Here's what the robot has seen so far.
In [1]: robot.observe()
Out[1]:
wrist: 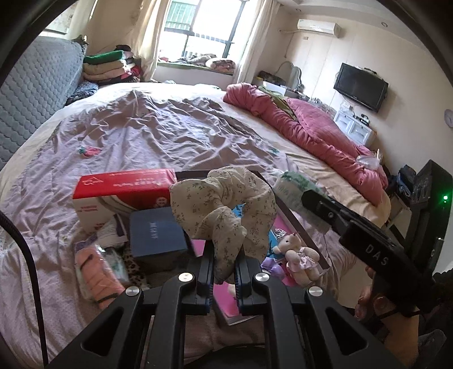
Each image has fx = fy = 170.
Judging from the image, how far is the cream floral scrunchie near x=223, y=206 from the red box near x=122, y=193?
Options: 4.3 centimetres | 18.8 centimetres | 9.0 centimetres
18.8 centimetres
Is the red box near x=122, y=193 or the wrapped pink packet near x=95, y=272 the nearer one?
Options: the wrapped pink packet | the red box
the wrapped pink packet
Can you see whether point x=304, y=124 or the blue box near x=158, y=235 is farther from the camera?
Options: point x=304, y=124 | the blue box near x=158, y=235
point x=304, y=124
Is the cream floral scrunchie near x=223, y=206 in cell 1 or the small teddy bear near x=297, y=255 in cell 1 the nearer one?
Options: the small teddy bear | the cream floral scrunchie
the cream floral scrunchie
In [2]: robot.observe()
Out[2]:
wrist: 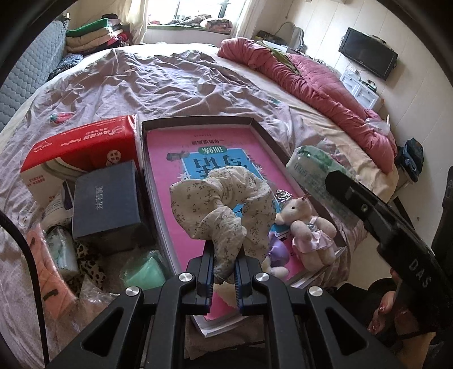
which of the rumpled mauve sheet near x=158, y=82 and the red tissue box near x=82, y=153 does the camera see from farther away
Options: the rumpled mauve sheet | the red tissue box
the rumpled mauve sheet
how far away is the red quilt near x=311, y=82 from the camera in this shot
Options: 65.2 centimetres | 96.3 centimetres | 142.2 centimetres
65.2 centimetres
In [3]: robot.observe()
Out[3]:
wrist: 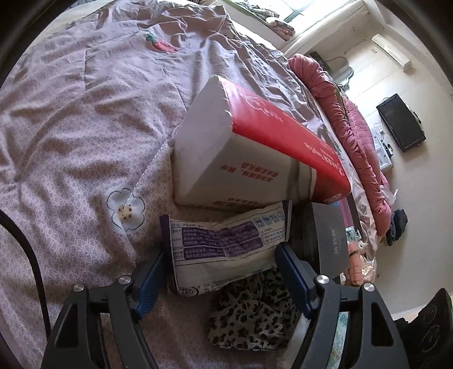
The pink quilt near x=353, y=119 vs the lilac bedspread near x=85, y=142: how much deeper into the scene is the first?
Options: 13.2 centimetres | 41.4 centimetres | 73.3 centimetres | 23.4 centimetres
73.3 centimetres
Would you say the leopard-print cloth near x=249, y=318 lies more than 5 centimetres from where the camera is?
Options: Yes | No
Yes
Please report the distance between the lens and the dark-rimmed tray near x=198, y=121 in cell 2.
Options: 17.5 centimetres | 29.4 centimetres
29.4 centimetres
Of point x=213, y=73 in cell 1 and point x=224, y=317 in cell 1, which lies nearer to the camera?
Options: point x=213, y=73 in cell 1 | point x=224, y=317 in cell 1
point x=224, y=317 in cell 1
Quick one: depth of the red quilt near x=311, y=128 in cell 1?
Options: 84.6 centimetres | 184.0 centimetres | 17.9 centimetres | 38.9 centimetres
84.6 centimetres
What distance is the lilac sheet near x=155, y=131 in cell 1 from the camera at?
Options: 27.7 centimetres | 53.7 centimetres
53.7 centimetres
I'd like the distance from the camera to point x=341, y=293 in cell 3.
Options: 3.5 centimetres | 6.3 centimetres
6.3 centimetres
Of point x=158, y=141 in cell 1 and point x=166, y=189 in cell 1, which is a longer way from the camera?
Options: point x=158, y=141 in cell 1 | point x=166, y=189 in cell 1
point x=158, y=141 in cell 1
